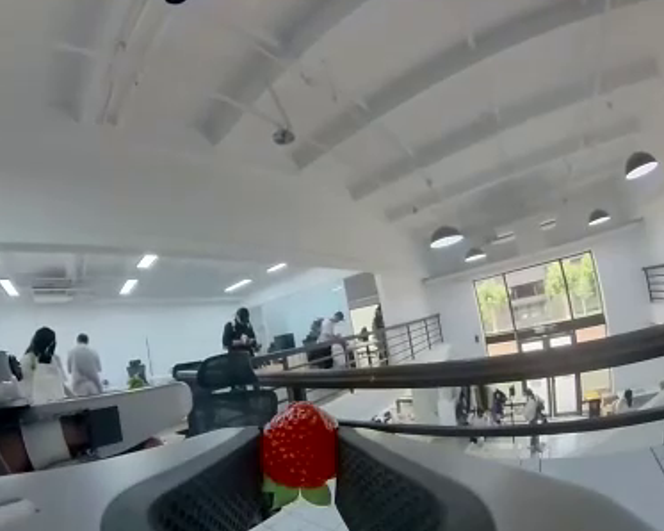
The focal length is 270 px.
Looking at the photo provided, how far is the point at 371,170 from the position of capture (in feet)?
15.147

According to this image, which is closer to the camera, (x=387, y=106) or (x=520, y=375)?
(x=520, y=375)

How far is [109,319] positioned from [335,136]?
623.0 cm

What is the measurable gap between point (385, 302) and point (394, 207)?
6.717ft

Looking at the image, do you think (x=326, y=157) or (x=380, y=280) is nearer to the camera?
(x=326, y=157)

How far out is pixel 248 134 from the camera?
3034mm

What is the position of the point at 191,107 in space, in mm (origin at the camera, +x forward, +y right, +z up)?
(2414, -1426, 1698)

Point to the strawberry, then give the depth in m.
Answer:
(301, 444), 0.081 m

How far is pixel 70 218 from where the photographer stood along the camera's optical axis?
1.597m

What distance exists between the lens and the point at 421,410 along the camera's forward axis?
5943 millimetres

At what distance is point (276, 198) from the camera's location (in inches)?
143.32

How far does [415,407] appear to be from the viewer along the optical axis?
6013mm

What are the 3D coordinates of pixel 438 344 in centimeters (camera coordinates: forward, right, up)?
(625.6, 264.7, -189.5)

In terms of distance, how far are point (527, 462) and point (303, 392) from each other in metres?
0.929

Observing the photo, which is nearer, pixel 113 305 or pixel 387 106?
pixel 387 106

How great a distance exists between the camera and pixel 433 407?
19.164 ft

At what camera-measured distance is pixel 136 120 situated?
7.104 ft

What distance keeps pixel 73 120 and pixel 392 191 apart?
192.90 inches
